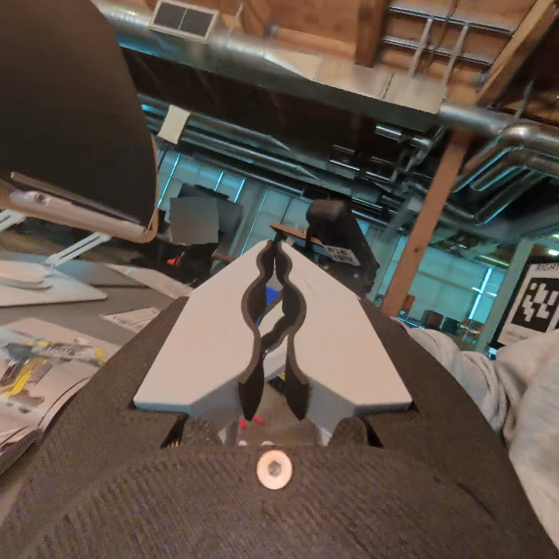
1. What's the camera depth reading for the white stand at (8,279) (m)?
0.416 m.
2. Can you tell if the surface at (83,196) is closer to the camera than the surface at (270,88)? Yes or no?
Yes.
3. What is the depth value of the surface at (552,384) (m)?
The surface at (552,384) sits about 0.336 m away.
